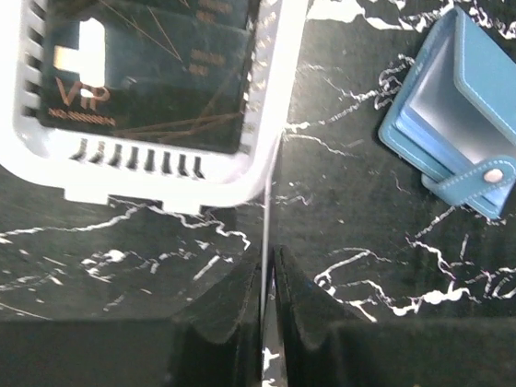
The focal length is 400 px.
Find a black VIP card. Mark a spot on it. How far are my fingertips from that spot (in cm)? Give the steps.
Where the fingertips would meet: at (269, 250), depth ≈ 14.9 cm
Black VIP card: at (146, 67), depth ≈ 17.1 cm
Forward = object depth - fingertip depth = 17.1 - 14.9 = 2.2 cm
Right of the fingertips ≈ -5.3 cm
Down from the fingertips ≈ -7.6 cm
Total distance = sqrt(forward^2 + right^2 + down^2) = sqrt(2.2^2 + (-5.3)^2 + (-7.6)^2) = 9.5 cm
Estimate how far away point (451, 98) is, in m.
0.22
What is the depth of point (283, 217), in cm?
21.6
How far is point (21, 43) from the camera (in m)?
0.14
